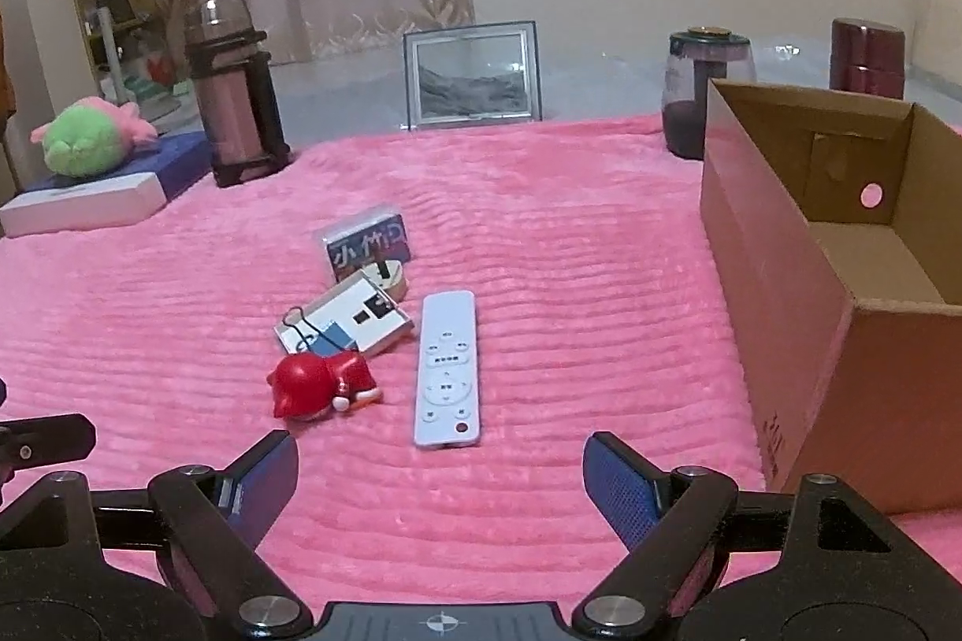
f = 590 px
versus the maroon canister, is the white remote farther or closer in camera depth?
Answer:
Closer.
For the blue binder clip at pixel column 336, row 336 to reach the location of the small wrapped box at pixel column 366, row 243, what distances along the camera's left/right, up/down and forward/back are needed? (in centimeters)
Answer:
Right by 1.2 centimeters, then up by 7.6 centimeters, then forward by 8.4 centimeters.
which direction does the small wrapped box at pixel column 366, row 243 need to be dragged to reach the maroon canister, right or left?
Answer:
Right.
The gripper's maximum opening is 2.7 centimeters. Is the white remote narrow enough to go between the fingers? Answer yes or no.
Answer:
No.
